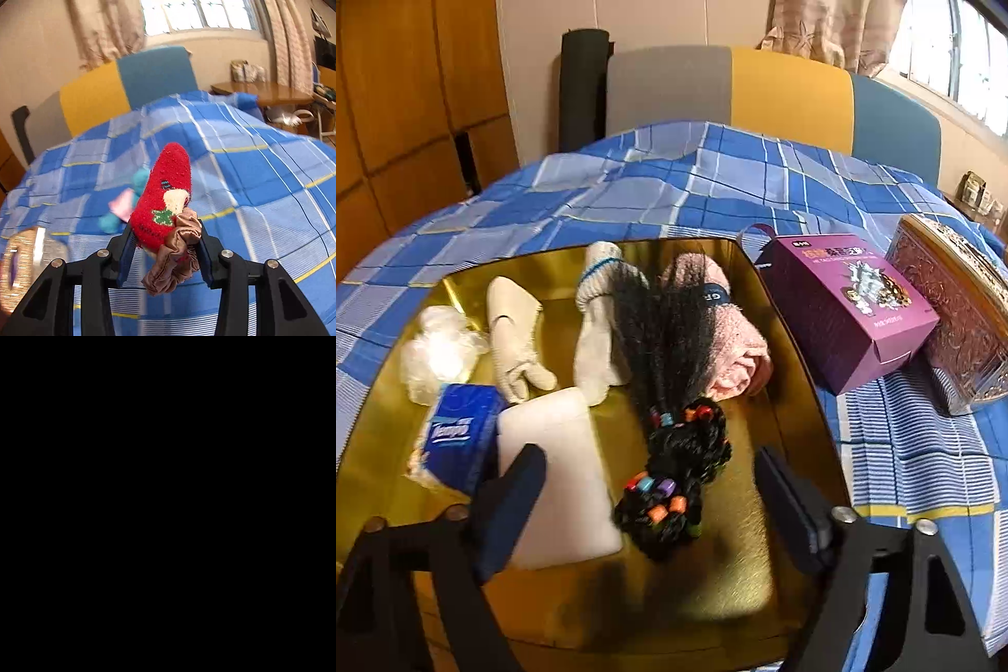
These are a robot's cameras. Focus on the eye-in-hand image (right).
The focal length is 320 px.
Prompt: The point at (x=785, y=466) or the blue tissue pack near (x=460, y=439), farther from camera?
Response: The blue tissue pack near (x=460, y=439).

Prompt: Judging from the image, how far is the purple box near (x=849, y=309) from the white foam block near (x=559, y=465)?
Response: approx 0.193 metres

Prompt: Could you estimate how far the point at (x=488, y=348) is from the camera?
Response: 0.224 metres from the camera.

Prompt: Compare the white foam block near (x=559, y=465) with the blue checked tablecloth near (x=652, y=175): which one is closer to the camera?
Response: Going with the white foam block.

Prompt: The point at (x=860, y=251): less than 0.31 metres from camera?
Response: Yep

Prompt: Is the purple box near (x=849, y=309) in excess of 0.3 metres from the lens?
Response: Nope

